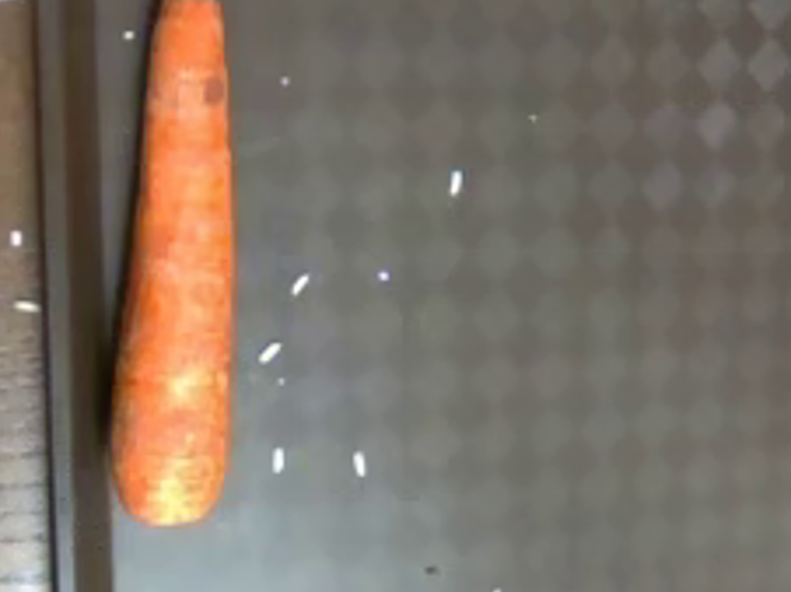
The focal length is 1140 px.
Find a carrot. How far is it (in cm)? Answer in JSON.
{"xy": [176, 338], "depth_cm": 27.5}
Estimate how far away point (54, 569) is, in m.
0.29
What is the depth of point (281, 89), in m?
0.30
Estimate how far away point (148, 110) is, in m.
0.28
